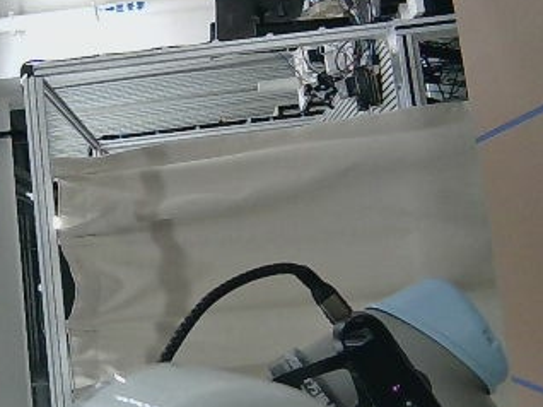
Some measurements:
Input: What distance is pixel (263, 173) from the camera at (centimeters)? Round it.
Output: About 195 cm.
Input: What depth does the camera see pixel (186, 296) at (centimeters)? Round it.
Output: About 193 cm.
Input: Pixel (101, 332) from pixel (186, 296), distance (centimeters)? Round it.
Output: About 23 cm.
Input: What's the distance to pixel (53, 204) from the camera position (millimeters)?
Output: About 1931 mm.
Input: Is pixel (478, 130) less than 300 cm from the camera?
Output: Yes.
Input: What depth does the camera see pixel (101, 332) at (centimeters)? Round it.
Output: About 192 cm.
